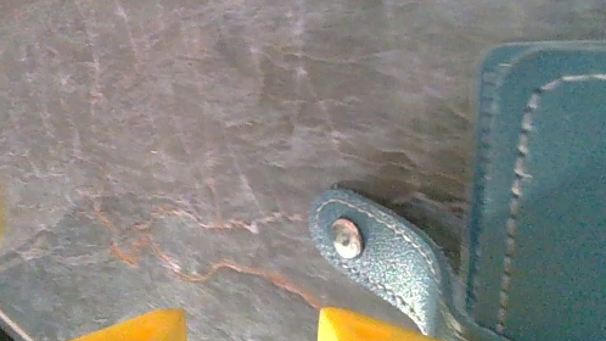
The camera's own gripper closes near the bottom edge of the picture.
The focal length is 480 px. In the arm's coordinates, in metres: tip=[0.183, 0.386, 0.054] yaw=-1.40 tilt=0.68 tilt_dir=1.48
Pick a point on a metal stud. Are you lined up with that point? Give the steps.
Metal stud: at (347, 239)
Spot straight below the gripper: (334, 262)
Error right in the picture ~ 0.003 m
Error up in the picture ~ 0.008 m
Picture right, in the arm's axes = (cos(yaw), sin(yaw)) = (cos(-1.40), sin(-1.40)) = (0.170, -0.985)
Picture up, in the arm's axes = (-sin(yaw), cos(yaw)) = (0.985, 0.170)
Move = error right * picture right + error up * picture up = 0.003 * (0.170, -0.985) + 0.008 * (0.985, 0.170) = (0.008, -0.002) m
Target = tip + move = (0.183, 0.386) + (0.008, -0.002) = (0.191, 0.384) m
Distance to move = sqrt(0.008**2 + (-0.002)**2) = 0.008 m
Lined up (within 0.02 m)? 0.008 < 0.02, so yes
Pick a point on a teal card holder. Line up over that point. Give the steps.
Teal card holder: at (562, 203)
Spot straight below the gripper: (334, 262)
Error right in the picture ~ 0.045 m
Error up in the picture ~ 0.031 m
Picture right, in the arm's axes = (cos(yaw), sin(yaw)) = (cos(-1.40), sin(-1.40)) = (0.170, -0.985)
Picture up, in the arm's axes = (-sin(yaw), cos(yaw)) = (0.985, 0.170)
Move = error right * picture right + error up * picture up = 0.045 * (0.170, -0.985) + 0.031 * (0.985, 0.170) = (0.038, -0.039) m
Target = tip + move = (0.183, 0.386) + (0.038, -0.039) = (0.221, 0.347) m
Distance to move = sqrt(0.038**2 + (-0.039)**2) = 0.054 m
Lined up before the move (within 0.02 m)? 0.054 >= 0.02, so no
